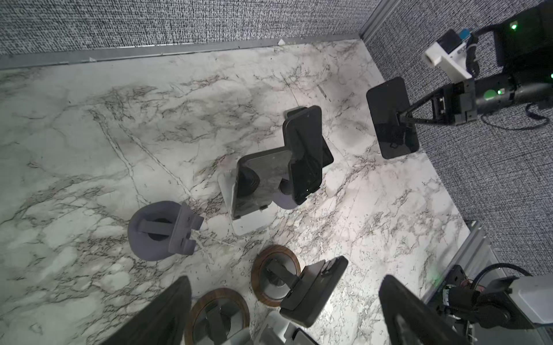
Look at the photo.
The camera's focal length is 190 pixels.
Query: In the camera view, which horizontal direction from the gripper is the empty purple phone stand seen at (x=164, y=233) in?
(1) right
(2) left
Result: 2
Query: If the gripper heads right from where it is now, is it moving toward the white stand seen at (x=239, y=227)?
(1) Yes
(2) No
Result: 2
